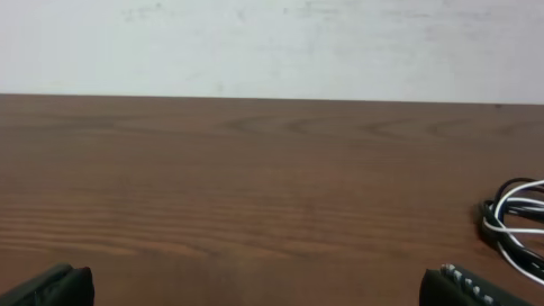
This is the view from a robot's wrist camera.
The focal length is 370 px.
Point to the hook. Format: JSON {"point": null}
Is there a white wall in this image? Format: JSON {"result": true}
How far apart are the spot at pixel 481,132 and the spot at pixel 178,100 in real space, point to point in centimeters? Format: JSON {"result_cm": 46.9}
